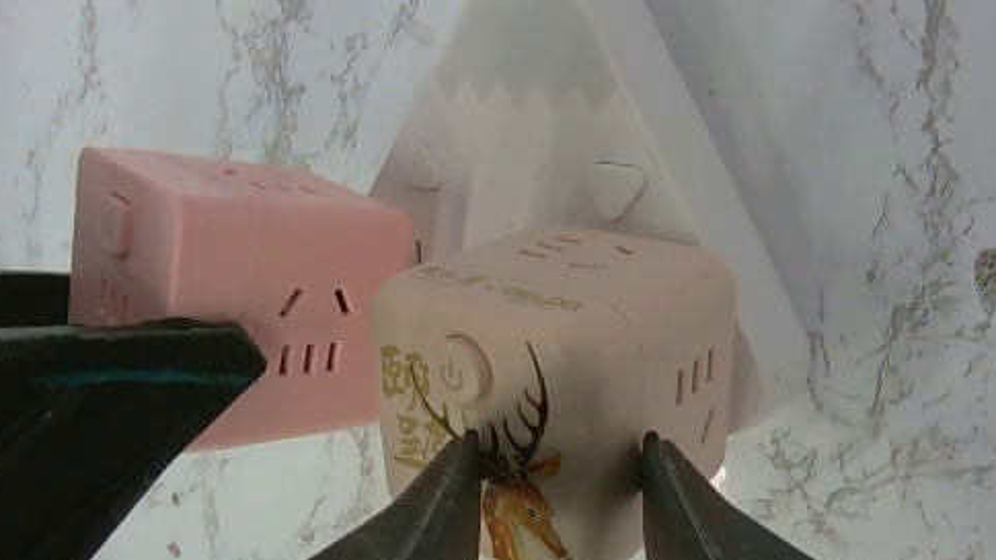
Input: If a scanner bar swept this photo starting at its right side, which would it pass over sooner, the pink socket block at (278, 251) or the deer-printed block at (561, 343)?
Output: the deer-printed block
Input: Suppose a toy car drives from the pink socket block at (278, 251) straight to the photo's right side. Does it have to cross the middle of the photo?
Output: yes
